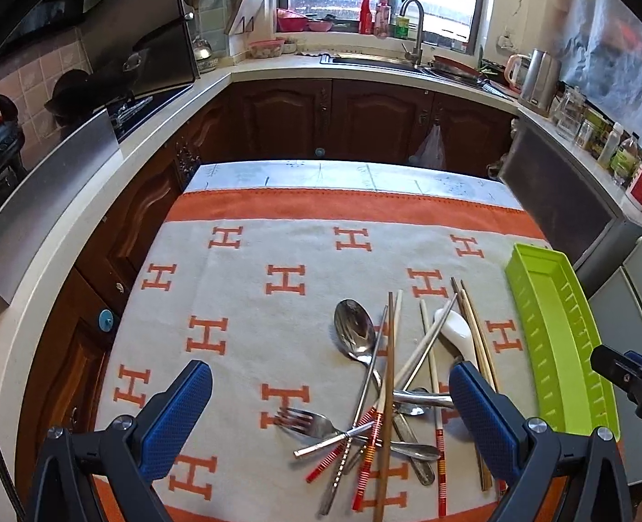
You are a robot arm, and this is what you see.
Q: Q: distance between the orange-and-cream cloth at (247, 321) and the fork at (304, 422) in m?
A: About 0.130 m.
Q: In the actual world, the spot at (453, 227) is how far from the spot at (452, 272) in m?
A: About 0.099 m.
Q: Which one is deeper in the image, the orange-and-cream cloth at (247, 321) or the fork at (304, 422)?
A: The orange-and-cream cloth.
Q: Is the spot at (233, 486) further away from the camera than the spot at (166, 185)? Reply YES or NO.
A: NO.
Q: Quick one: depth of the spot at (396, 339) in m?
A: About 0.290 m.
